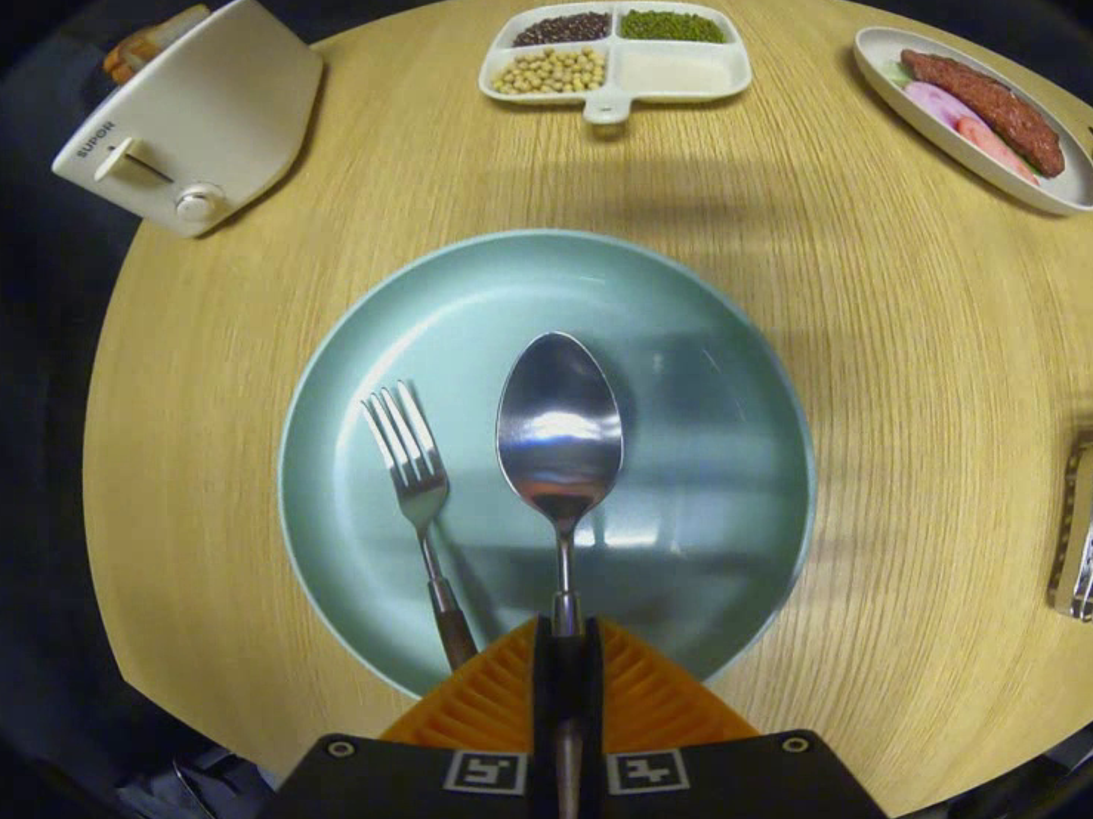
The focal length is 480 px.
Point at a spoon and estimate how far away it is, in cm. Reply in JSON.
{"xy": [561, 422], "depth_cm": 15.7}
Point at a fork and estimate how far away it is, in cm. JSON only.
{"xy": [403, 436], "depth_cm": 19.2}
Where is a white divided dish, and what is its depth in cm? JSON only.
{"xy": [658, 71], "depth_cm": 19.8}
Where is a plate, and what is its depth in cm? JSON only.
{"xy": [692, 540], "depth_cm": 16.9}
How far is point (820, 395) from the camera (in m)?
0.17
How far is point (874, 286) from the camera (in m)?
0.17
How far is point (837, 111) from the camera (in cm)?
19.0
